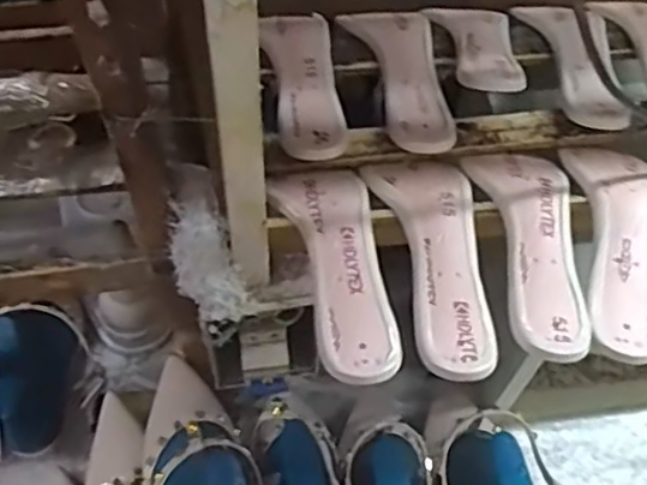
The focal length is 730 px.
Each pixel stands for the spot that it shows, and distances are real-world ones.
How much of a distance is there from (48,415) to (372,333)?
0.45 meters

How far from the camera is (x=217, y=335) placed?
526 millimetres

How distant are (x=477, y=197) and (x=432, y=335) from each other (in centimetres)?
12.6

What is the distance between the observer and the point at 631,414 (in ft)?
2.59

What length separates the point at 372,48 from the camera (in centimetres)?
61.3

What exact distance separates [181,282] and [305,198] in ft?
0.35

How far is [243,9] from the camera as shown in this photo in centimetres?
33.7

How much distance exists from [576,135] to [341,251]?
22.6 centimetres

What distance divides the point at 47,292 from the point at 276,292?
0.588ft

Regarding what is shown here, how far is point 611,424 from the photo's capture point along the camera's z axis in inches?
30.74

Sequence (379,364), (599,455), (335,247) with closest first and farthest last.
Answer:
1. (379,364)
2. (335,247)
3. (599,455)

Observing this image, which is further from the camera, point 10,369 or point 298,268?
point 10,369

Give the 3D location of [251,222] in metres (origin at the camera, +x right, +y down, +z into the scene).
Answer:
(-0.047, -0.013, 0.473)

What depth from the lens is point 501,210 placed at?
529mm

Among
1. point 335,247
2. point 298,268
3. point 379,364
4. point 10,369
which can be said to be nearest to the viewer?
point 379,364

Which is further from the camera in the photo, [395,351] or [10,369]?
[10,369]

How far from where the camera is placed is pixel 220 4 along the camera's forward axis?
33.2 cm

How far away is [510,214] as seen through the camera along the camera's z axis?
525 mm

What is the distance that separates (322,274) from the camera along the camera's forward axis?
48.8cm

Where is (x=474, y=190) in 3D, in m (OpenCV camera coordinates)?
(0.113, -0.039, 0.540)

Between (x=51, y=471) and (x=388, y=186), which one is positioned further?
(x=51, y=471)

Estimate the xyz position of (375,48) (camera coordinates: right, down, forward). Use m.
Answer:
(0.043, -0.163, 0.612)

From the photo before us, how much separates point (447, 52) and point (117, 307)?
417 mm
